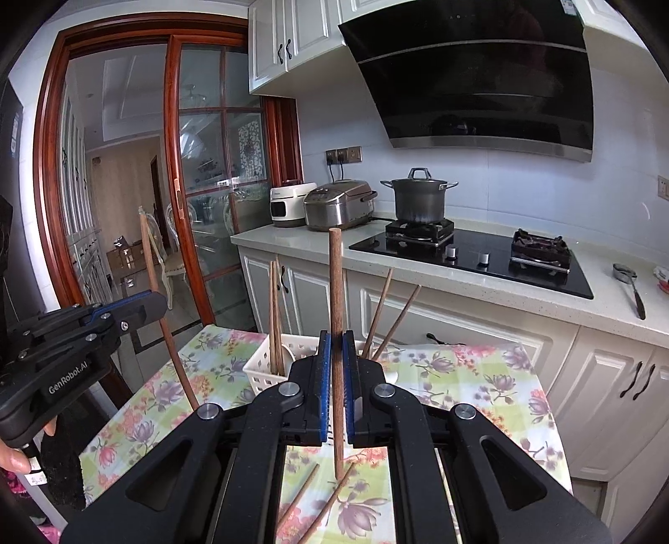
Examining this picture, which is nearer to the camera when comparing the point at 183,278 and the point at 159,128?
the point at 183,278

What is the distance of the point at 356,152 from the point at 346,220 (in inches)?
18.59

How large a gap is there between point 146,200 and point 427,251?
5797mm

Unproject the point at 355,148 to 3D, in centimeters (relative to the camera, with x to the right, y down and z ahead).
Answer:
(10.5, -70.8, 130.8)

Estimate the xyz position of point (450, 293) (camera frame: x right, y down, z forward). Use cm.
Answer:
(30.1, 4.6, 63.7)

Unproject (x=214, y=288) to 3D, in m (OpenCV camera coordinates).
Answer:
(-0.758, 0.074, 1.486)

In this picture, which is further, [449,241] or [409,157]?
[409,157]

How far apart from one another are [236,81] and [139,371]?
6.992 feet

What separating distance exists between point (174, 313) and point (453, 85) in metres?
2.82

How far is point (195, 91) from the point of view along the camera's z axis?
103.9cm

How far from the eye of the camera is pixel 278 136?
4.976 ft

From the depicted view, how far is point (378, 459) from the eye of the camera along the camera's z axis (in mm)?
295

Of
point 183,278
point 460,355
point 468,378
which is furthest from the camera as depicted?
point 183,278

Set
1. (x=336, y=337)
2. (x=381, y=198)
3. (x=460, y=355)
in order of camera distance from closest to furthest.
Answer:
(x=336, y=337) < (x=460, y=355) < (x=381, y=198)

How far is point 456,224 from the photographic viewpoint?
1080 millimetres

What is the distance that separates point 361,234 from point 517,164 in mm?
754

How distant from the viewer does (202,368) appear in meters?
0.50

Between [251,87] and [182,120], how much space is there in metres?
0.45

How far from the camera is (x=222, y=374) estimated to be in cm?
48.1

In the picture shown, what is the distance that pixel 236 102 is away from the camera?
1265 mm

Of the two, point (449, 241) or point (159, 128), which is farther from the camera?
point (159, 128)

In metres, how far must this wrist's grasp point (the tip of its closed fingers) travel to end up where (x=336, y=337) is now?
0.007

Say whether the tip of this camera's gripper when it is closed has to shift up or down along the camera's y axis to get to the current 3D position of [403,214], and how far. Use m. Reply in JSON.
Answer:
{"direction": "up", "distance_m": 0.260}

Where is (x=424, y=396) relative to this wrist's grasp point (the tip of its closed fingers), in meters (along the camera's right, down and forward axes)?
(0.152, 0.172, 0.266)

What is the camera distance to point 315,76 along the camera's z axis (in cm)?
106.0

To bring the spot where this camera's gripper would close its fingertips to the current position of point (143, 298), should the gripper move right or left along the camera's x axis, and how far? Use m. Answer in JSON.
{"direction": "left", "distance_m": 0.127}

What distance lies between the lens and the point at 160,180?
3.95 metres
